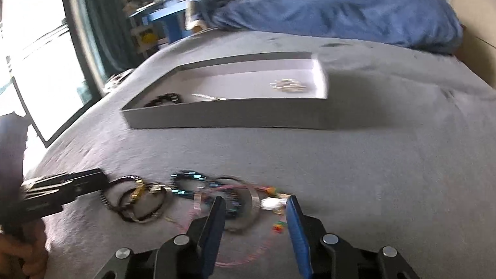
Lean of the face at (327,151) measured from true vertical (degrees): 90
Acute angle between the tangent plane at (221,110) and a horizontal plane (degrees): 86
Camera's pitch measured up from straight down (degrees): 53
